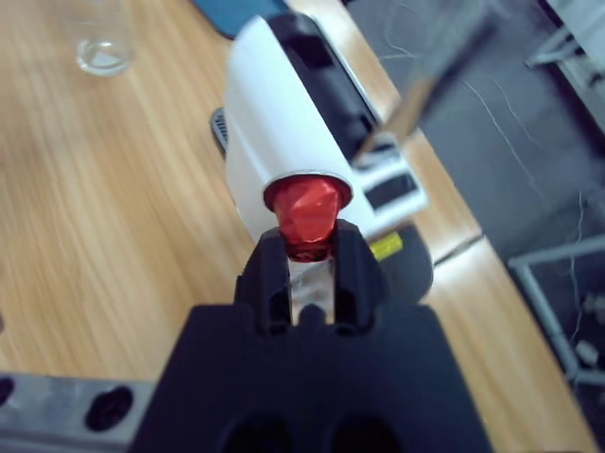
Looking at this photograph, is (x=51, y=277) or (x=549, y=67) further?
(x=549, y=67)

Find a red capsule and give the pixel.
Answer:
(306, 209)

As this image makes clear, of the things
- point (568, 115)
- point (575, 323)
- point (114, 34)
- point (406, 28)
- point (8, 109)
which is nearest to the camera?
point (8, 109)

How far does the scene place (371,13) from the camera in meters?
1.920

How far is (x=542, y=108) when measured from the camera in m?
2.383

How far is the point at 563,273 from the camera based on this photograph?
182.7 centimetres

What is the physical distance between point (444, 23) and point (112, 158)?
9.273 feet

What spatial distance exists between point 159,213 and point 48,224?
4.45 inches

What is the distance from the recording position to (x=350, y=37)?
58.3cm

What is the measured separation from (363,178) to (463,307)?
396 mm

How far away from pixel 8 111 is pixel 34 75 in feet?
0.204

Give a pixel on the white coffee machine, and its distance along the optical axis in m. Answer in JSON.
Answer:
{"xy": [274, 122], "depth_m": 0.225}

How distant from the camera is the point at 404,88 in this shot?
5.881 ft

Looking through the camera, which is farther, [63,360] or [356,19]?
[356,19]

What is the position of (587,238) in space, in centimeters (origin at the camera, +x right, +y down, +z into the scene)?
(207.1, -1.0, 205.0)

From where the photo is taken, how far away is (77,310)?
0.296 meters

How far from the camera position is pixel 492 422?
1.446 ft

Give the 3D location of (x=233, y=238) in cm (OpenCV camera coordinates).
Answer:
(-10.3, -0.2, 37.9)

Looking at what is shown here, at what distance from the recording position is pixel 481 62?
2.234m
